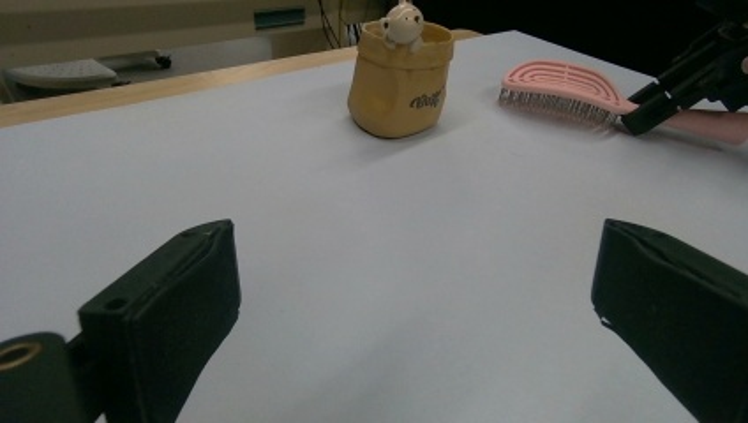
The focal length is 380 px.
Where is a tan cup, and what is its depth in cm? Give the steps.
Location: (397, 85)
Opposite edges: (354, 71), (445, 87)
Size in the image = √((445 - 354)² + (87 - 71)²) = 92 px
Real size ≈ 7.5 cm
Depth = focal length · real size / size in the image = 380 · 7.5 / 92 = 31.0 cm
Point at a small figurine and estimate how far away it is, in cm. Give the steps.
Location: (401, 22)
Opposite edges: (381, 26), (422, 26)
Size in the image = 422 - 381 = 41 px
Real size ≈ 2.8 cm
Depth = focal length · real size / size in the image = 380 · 2.8 / 41 = 26.0 cm
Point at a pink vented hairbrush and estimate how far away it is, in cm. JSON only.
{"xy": [551, 87], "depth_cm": 37.2}
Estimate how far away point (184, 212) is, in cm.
23.5
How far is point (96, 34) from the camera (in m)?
1.126
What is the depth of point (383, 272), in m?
0.212
